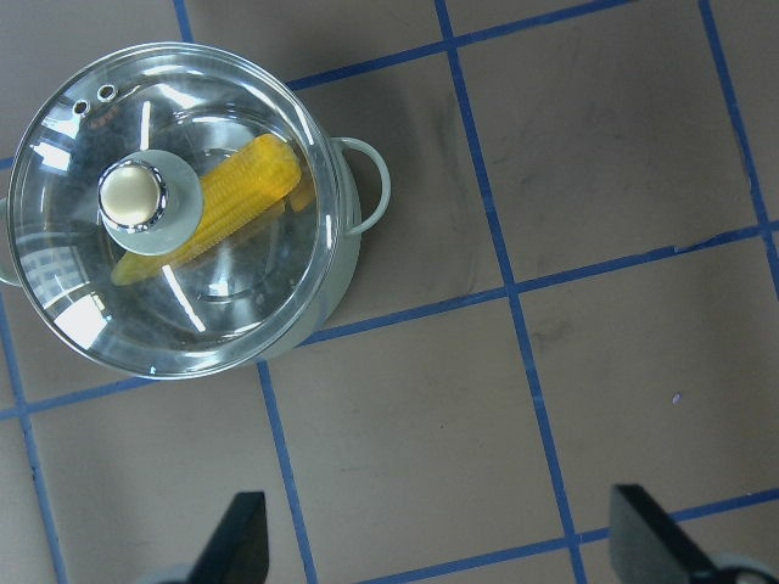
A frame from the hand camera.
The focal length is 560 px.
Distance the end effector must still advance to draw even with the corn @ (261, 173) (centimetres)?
Approx. 28.4 centimetres.
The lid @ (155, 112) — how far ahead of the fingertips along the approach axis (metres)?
Approx. 0.291 metres.
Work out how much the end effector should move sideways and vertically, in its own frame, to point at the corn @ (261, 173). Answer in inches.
Left 4.5 inches; up 4.9 inches.
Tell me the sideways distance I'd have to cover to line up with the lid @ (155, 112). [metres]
Left 0.196 metres.
